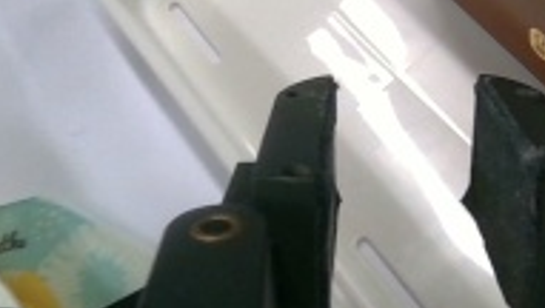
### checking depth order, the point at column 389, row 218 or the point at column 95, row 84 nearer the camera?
point at column 389, row 218

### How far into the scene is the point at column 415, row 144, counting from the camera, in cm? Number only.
17.8

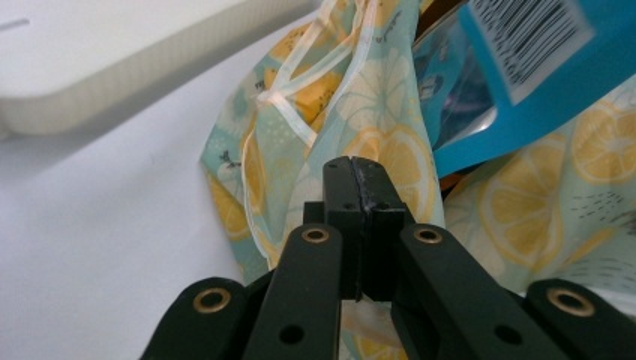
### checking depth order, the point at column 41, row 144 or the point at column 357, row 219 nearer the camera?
point at column 357, row 219

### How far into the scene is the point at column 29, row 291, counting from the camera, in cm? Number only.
14.0

